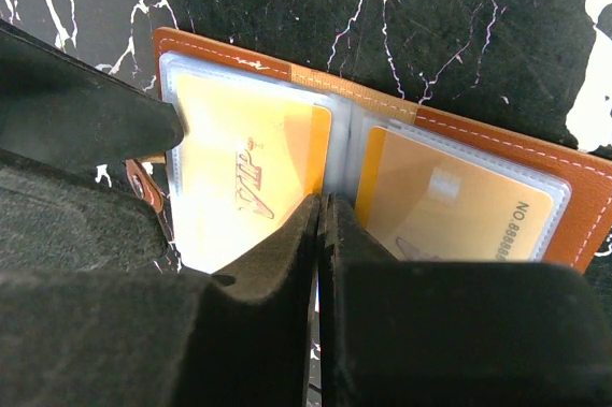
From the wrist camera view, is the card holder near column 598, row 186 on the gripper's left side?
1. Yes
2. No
2

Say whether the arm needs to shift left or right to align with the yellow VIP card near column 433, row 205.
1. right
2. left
1

